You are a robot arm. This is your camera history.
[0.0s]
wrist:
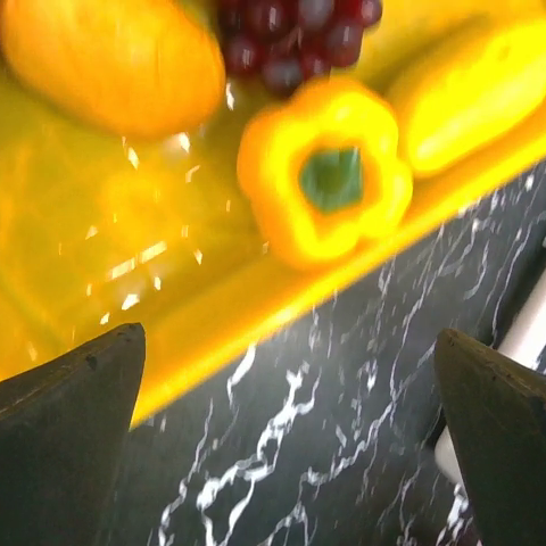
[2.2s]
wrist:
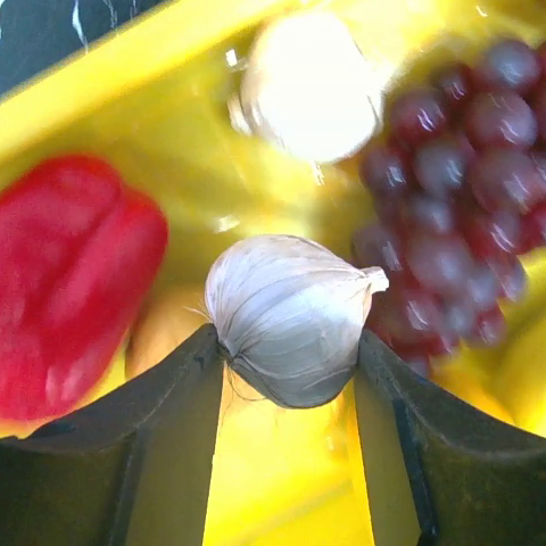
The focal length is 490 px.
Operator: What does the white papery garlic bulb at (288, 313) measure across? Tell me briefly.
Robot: roughly 0.044 m
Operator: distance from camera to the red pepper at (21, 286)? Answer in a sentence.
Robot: It's roughly 0.143 m from the lens.
